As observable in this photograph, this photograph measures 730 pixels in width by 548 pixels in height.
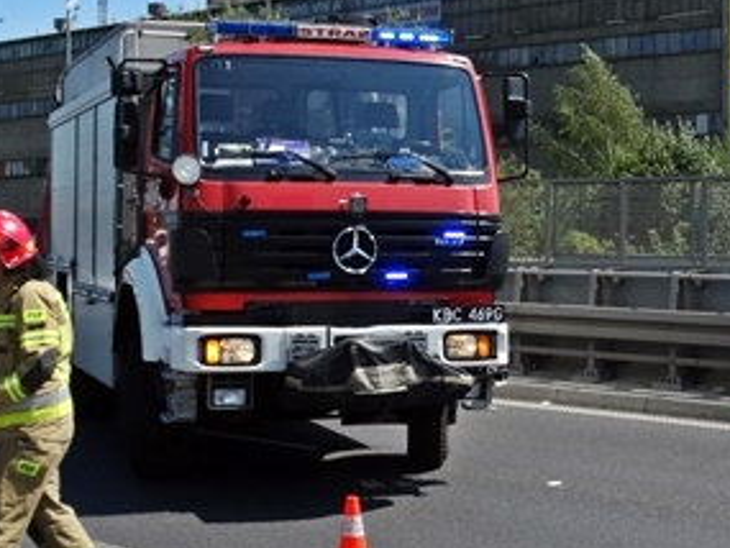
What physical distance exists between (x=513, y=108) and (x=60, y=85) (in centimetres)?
592

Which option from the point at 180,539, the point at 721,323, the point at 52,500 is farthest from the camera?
the point at 721,323

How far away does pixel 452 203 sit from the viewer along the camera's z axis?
10198 millimetres

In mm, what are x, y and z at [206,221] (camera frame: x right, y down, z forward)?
(-987, -329, 9666)

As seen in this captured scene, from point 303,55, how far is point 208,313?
1.93 m

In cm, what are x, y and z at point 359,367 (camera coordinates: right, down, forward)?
(-3, 57, 962)

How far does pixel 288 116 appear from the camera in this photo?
33.4ft

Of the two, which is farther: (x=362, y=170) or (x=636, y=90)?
(x=636, y=90)

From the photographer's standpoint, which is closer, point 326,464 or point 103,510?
point 103,510

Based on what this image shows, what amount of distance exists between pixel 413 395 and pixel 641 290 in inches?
350

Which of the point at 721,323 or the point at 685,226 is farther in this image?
the point at 685,226

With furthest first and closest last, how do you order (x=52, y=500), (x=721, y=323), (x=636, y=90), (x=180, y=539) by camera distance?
(x=636, y=90) > (x=721, y=323) > (x=180, y=539) > (x=52, y=500)

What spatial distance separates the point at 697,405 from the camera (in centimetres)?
1456

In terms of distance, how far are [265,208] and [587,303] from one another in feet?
30.7

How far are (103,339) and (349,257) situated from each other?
3.24 meters

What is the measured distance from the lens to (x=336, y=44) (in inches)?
417

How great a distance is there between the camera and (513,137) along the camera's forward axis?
36.4 feet

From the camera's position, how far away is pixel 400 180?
33.1ft

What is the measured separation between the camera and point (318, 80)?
10.4m

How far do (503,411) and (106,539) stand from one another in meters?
6.78

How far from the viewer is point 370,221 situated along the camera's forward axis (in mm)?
9879

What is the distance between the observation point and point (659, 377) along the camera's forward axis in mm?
16141

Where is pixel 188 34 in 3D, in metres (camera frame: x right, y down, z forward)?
(-1.40, -1.91, 12.28)
